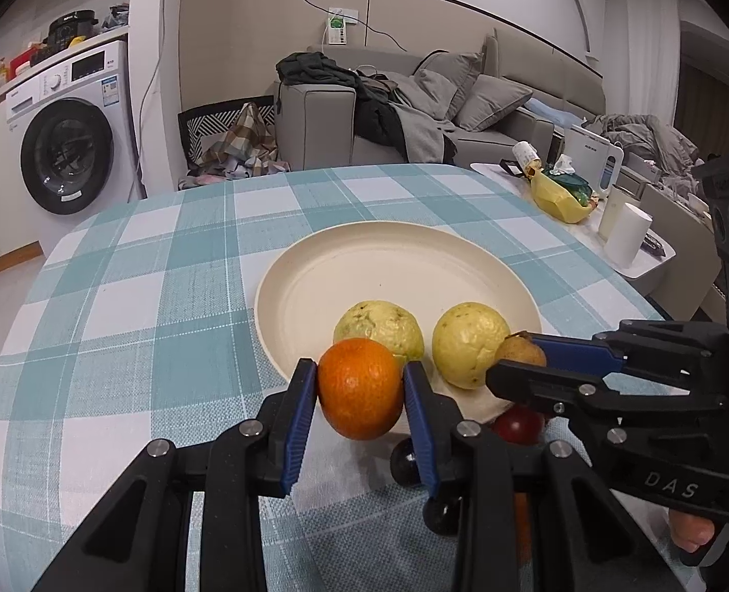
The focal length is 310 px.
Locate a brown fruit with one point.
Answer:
[520, 353]

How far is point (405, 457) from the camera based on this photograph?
5.93 inches

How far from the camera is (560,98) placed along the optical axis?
2037mm

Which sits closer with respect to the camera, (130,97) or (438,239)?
(438,239)

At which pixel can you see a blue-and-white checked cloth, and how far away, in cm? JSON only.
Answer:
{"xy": [165, 284], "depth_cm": 27.1}

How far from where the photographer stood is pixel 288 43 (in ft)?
4.552

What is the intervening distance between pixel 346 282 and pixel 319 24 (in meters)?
1.972

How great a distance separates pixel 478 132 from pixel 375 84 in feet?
2.169

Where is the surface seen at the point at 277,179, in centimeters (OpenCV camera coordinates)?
(-14.4, -19.2, 47.9)

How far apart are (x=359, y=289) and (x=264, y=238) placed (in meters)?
0.143

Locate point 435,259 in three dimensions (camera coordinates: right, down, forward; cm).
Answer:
(7.3, -3.7, 31.3)

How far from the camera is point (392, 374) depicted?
0.117 metres

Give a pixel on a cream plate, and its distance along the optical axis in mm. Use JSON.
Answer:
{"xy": [369, 258], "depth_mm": 308}

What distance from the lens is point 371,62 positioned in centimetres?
150.4

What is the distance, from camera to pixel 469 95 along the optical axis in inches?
57.95

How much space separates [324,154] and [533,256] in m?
1.060

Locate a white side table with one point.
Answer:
(639,268)

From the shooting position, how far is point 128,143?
97.9cm

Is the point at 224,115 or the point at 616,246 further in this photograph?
the point at 224,115

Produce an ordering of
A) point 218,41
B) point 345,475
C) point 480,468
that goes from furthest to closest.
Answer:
1. point 218,41
2. point 345,475
3. point 480,468

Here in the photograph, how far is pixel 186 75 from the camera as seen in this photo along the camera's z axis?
4.194 feet
